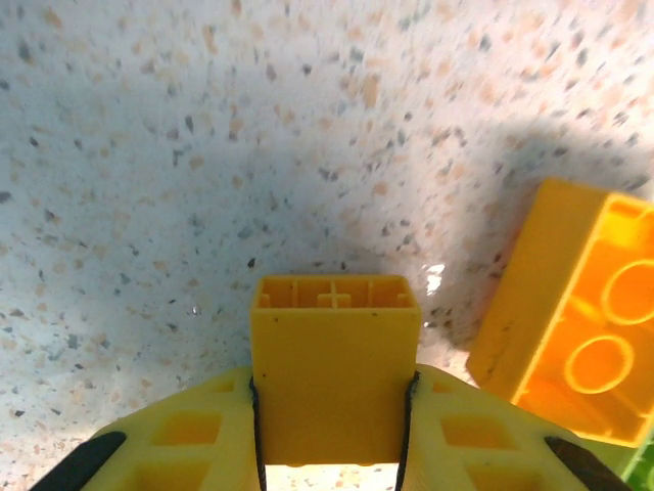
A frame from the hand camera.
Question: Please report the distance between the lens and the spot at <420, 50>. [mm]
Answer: Estimated at 78 mm.

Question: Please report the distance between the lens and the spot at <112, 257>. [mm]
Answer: Estimated at 87 mm.

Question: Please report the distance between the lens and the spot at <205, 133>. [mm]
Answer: Estimated at 80 mm.

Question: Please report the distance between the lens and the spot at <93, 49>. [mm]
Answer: Estimated at 74 mm.

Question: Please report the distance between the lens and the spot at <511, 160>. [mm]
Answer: Estimated at 86 mm.

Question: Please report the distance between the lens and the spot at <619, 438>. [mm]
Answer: Estimated at 82 mm.

